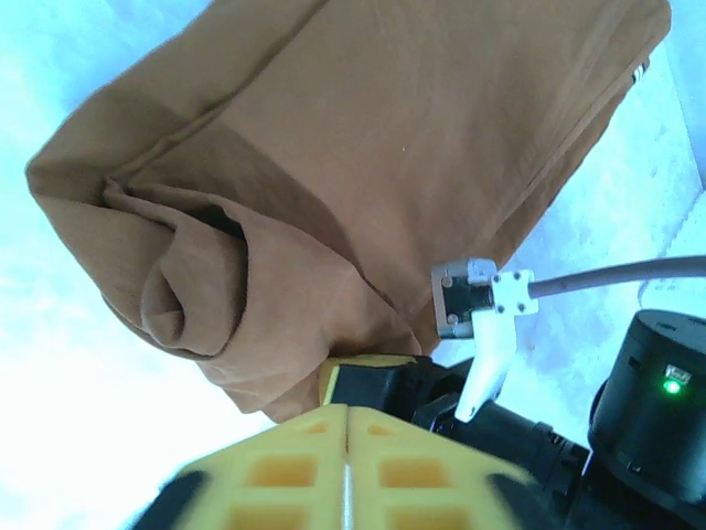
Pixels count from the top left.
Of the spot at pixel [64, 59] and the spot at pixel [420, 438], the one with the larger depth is the spot at pixel [64, 59].
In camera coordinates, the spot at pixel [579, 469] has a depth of 18 cm.
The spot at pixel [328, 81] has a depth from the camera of 24 cm.
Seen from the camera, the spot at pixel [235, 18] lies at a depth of 21 cm.
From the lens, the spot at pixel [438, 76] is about 28 cm away.
